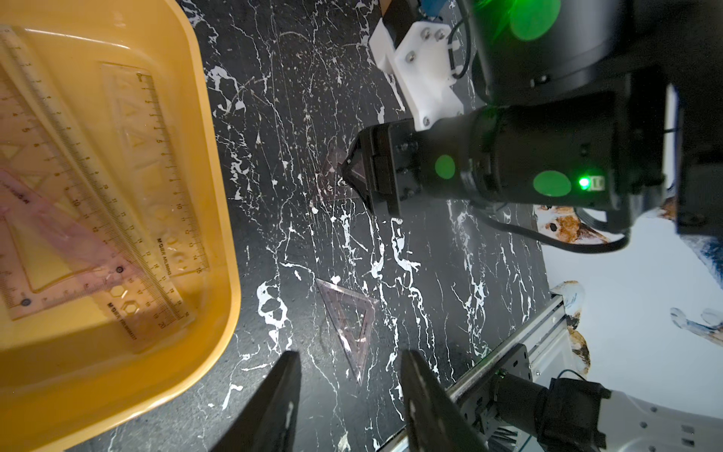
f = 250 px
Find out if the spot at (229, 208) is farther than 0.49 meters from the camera No.
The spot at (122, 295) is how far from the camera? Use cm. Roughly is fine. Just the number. 18
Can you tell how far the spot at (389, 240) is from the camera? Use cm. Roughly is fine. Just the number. 32
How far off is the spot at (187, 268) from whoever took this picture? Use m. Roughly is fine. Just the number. 0.20
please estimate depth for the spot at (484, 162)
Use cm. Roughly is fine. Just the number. 15
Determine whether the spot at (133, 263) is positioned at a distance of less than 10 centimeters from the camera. No.
